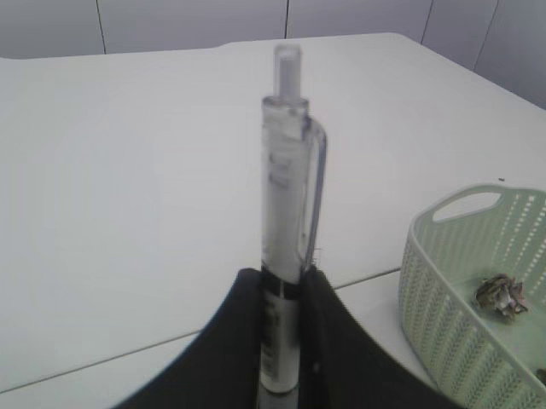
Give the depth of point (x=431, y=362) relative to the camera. approximately 28.3 cm
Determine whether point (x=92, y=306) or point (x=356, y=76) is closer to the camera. point (x=92, y=306)
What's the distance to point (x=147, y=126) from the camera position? approximately 54.8 cm
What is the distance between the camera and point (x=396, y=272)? approximately 37.3 cm
